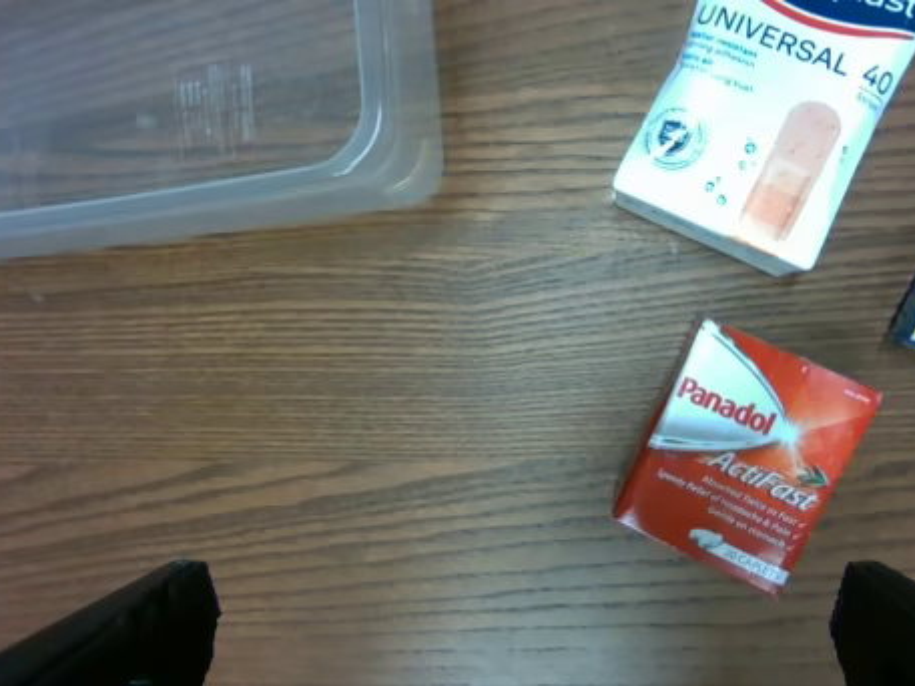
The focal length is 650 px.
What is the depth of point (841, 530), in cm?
26.8
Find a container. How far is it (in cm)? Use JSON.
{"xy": [105, 121], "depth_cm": 32.4}
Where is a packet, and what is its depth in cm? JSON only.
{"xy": [743, 159], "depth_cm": 22.8}
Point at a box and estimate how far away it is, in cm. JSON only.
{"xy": [759, 422], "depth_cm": 24.3}
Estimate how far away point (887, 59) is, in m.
0.218
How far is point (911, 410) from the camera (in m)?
0.260
